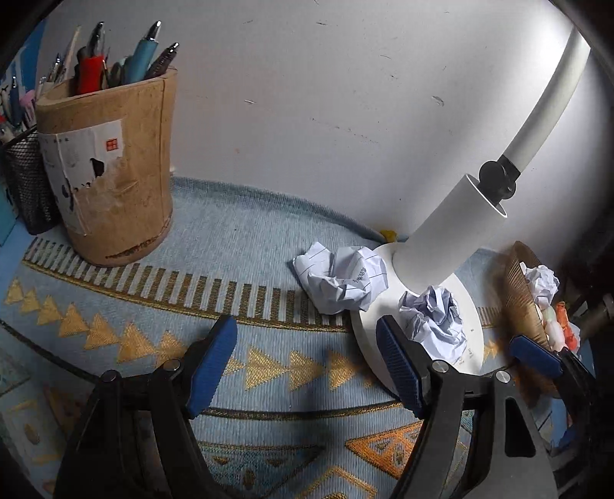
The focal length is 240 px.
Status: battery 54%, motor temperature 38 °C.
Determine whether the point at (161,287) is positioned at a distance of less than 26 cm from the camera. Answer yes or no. Yes.
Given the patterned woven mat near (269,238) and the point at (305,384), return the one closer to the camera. The point at (305,384).
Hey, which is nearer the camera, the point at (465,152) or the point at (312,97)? The point at (312,97).
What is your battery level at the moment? My battery level is 54%.
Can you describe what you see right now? I see a patterned blue cloth with crumpled white paper balls on it, near a pen holder, a white lamp and a basket, with gripper fingers in the foreground.
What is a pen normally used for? Writing or drawing.
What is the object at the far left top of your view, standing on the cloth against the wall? It is a brown cup-like holder filled with pens.
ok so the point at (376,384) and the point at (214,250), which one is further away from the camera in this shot The point at (214,250).
